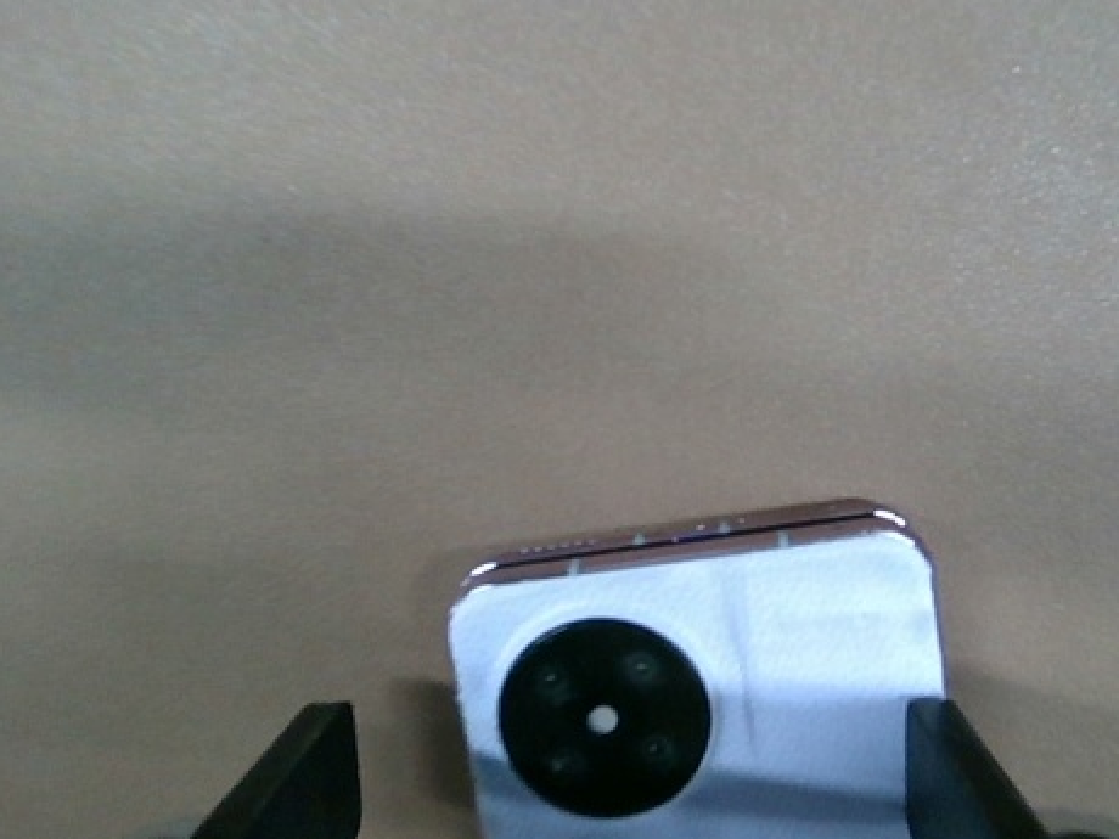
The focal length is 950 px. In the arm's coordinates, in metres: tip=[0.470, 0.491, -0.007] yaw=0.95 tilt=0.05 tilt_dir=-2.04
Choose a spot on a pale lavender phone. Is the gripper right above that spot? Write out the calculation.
Pale lavender phone: at (716, 638)
Going straight down, the gripper lands at: (634, 715)
Gap right in the image ≈ 0.015 m
Gap up in the image ≈ 0.023 m
Image right, in the arm's axes = (cos(yaw), sin(yaw)) = (cos(0.95), sin(0.95)) = (0.582, 0.813)
Image up, in the arm's axes = (-sin(yaw), cos(yaw)) = (-0.813, 0.582)
Move = gap right * image right + gap up * image up = 0.015 * (0.582, 0.813) + 0.023 * (-0.813, 0.582) = (-0.010, 0.026) m
Target = tip + move = (0.470, 0.491) + (-0.010, 0.026) = (0.460, 0.517) m
Length of the move = sqrt((-0.010)^2 + 0.026^2) = 0.028 m
Lined up (within 0.02 m)? 0.028 >= 0.02, so no
